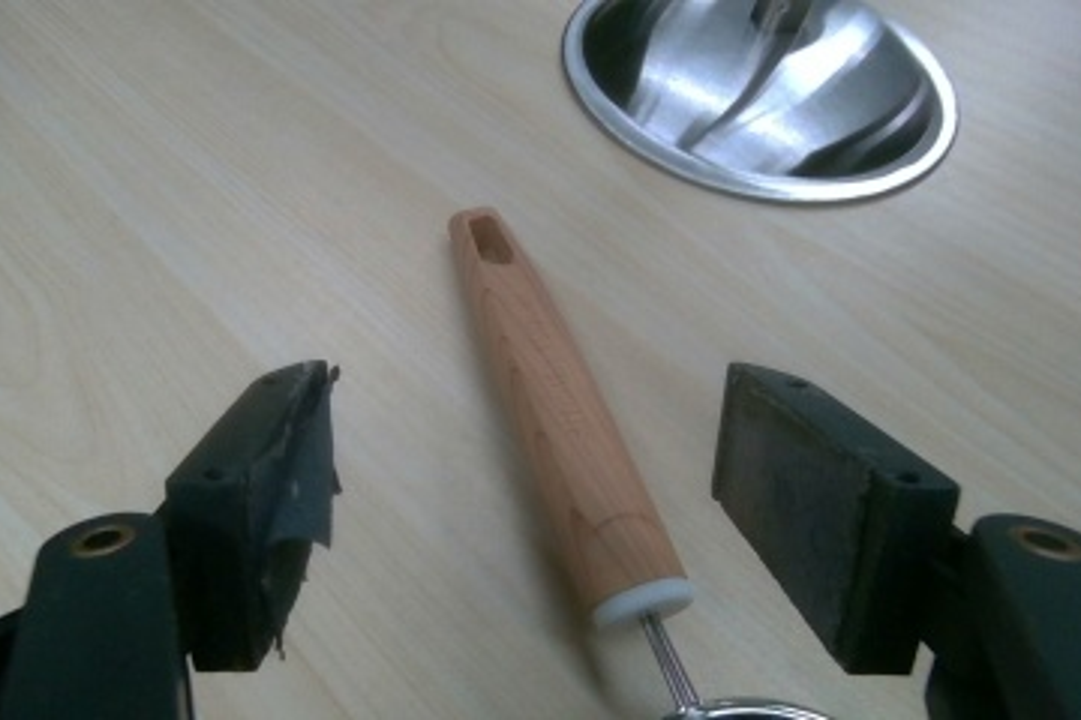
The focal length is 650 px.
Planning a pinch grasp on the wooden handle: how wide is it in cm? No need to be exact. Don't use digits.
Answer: Two centimetres.
